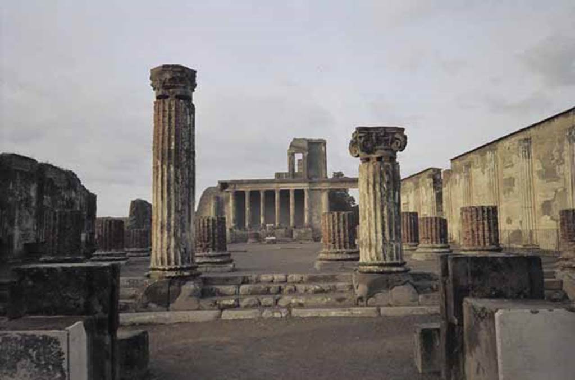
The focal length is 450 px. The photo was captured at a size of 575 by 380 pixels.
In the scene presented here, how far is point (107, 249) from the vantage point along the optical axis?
45.8 feet

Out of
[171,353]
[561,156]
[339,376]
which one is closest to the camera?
[339,376]

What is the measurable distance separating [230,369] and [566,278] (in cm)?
755

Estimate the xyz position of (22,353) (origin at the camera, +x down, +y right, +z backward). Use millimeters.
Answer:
(1057, -1710, -2930)

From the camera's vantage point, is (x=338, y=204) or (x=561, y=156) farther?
(x=338, y=204)

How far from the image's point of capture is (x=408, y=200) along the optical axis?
1244 inches

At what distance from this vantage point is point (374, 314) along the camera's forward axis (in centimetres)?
781

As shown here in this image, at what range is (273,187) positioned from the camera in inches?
1636

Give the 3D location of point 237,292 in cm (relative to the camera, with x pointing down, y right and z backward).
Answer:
(200, -98, -882)

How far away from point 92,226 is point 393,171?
9.13 metres

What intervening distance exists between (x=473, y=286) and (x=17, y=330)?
138 inches

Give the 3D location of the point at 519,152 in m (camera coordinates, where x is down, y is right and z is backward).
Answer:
(-1.51, 9.37, -18.30)

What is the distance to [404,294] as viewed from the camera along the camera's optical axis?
8.28 meters

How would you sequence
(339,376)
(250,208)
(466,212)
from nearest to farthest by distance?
(339,376) → (466,212) → (250,208)

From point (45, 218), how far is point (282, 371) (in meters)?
6.67

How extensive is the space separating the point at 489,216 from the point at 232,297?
7.66m

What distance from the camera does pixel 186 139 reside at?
8633mm

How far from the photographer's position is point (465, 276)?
3.95m

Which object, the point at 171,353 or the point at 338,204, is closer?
the point at 171,353

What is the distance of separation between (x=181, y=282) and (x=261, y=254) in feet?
38.0

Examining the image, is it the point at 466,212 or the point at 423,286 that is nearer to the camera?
the point at 423,286

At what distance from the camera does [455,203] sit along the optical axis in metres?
24.5

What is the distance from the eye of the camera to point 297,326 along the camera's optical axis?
23.1ft
